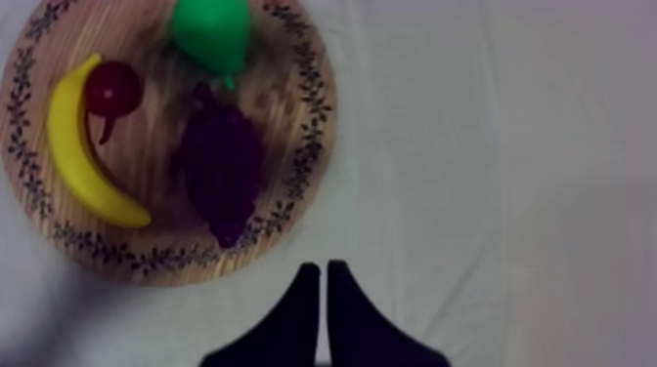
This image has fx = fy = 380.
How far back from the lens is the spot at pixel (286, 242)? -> About 13.6in.
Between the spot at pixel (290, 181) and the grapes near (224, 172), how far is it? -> Around 3.0in, point to point.
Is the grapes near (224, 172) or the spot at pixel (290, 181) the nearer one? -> The grapes near (224, 172) is in front.
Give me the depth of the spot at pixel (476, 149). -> About 17.0in from the camera.
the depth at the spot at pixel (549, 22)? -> It's 14.4in away.
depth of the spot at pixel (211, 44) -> About 10.3in from the camera.
